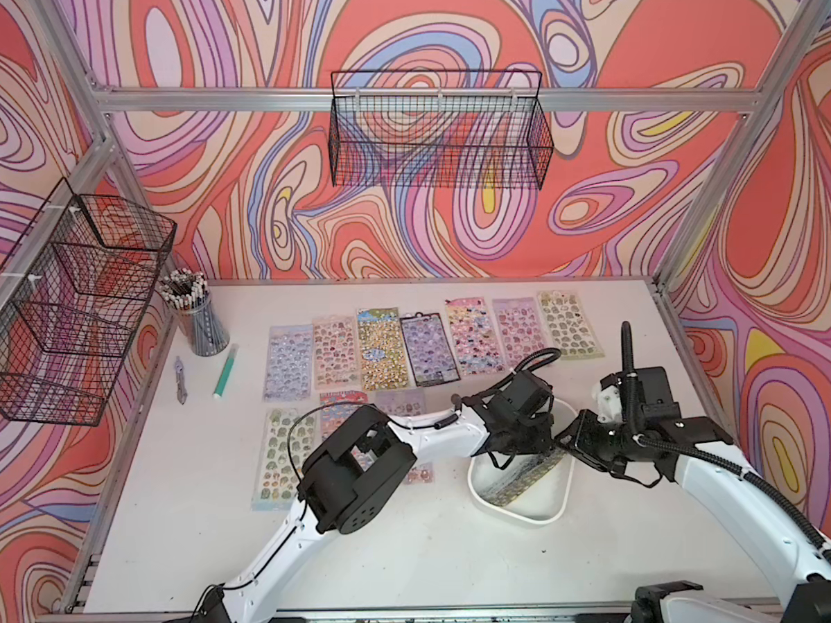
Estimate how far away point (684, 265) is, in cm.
119.0
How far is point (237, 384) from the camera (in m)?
1.05
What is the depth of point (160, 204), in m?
1.09
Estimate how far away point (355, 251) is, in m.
1.20
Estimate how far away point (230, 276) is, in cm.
125.1
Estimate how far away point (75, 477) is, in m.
0.88
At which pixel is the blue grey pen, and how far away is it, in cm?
(179, 367), 105.4 cm
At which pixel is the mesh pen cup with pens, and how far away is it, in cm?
(187, 294), 95.6 cm
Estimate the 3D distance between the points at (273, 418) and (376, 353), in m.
0.25
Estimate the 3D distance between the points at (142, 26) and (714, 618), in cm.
115.6
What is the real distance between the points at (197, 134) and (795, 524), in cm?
106.5
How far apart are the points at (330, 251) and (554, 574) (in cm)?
80.7
